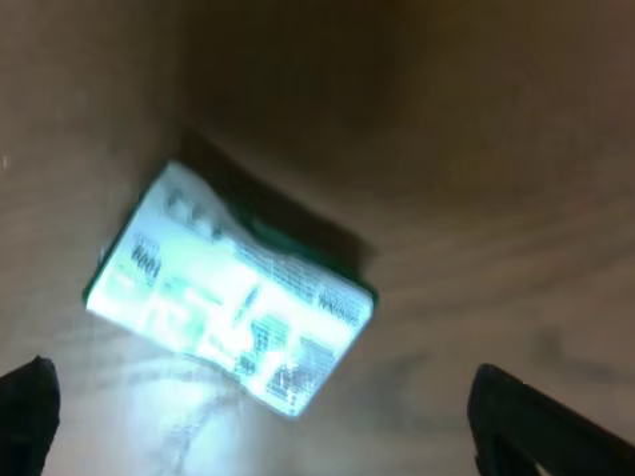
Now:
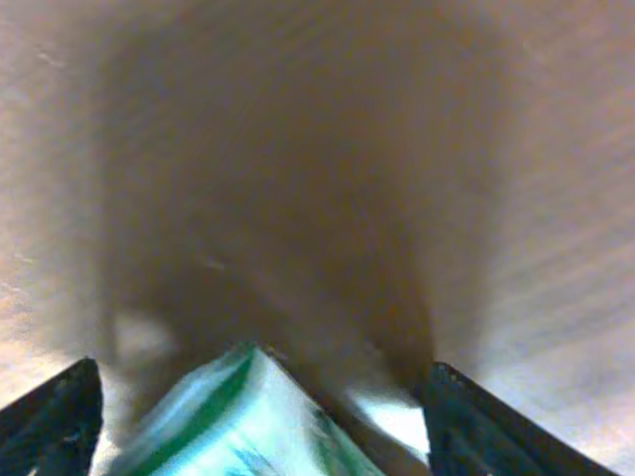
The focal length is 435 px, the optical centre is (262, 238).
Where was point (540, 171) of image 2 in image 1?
[408, 200]
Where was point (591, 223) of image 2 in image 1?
[425, 231]
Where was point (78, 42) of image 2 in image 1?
[191, 64]
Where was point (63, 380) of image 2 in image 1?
on the gripper
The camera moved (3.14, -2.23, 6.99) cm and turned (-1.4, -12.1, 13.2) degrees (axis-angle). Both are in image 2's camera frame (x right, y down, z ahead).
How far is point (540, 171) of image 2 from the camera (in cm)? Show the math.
In image 1: (408, 200)
Lens distortion: small
Corrected for the turn = (408, 200) rotated by (1.4, 12.1, -13.2) degrees = (504, 138)
Parallax in x = 504 - 540 = -36 px
Pixels from centre = 504 - 262 = 242 px
Depth = (focal length × move right - pixels from centre × move ahead) / parallax = (435 × 3.14 - 242 × 6.99) / (-36) = (1365.9 - 1691.58) / (-36) = -325.68 / (-36) = 9.0 cm
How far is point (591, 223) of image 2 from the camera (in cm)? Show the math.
In image 1: (425, 231)
Lens distortion: small
Corrected for the turn = (425, 231) rotated by (1.4, 12.1, -13.2) degrees = (532, 166)
Parallax in x = 532 - 591 = -59 px
Pixels from centre = 532 - 262 = 270 px
Depth = (focal length × move right - pixels from centre × move ahead) / parallax = (435 × 3.14 - 270 × 6.99) / (-59) = (1365.9 - 1887.3) / (-59) = -521.4 / (-59) = 8.8 cm
